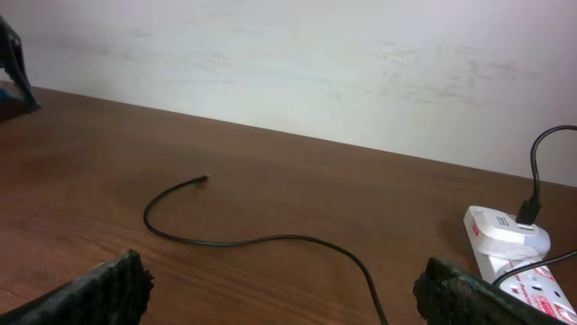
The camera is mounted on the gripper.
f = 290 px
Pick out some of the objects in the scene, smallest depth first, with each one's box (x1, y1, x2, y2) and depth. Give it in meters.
- black cable: [516, 125, 577, 225], 0.315 m
- black plastic part: [516, 198, 542, 225], 0.315 m
- white power strip: [463, 207, 577, 324], 0.317 m

